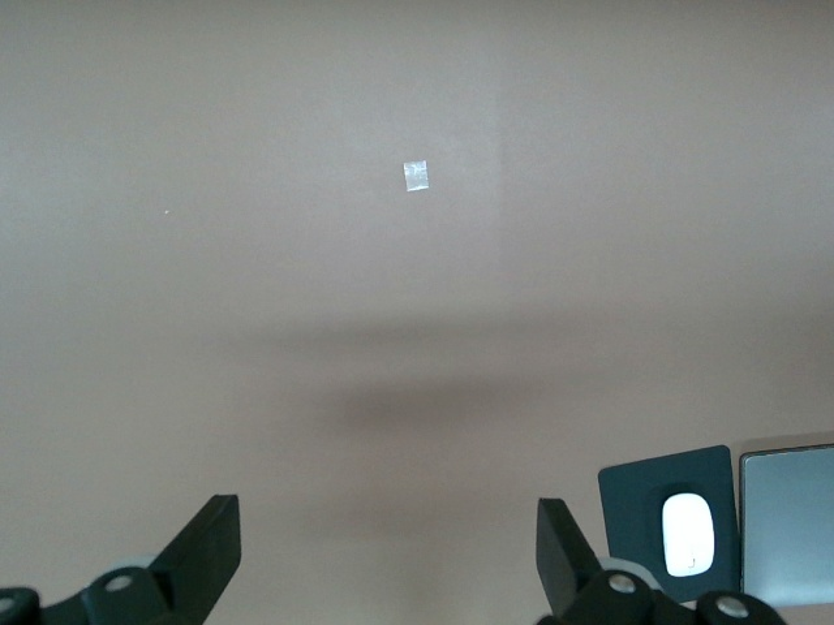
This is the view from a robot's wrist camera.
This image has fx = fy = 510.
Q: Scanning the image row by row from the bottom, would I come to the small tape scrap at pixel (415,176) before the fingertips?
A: Nope.
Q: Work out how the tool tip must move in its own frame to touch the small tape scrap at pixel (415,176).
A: Right by 0.1 in, up by 7.2 in, forward by 15.8 in.
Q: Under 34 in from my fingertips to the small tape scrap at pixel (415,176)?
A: Yep.
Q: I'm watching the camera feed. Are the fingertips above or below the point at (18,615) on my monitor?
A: Above.
